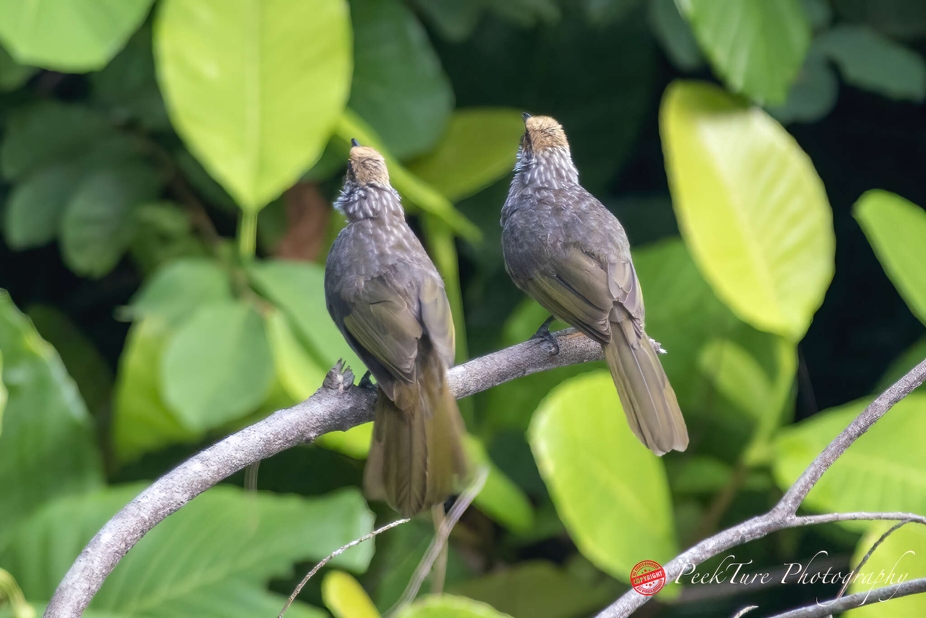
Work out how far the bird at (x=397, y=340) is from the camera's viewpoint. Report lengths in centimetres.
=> 68.3 centimetres
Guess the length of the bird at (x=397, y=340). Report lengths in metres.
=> 0.205 metres
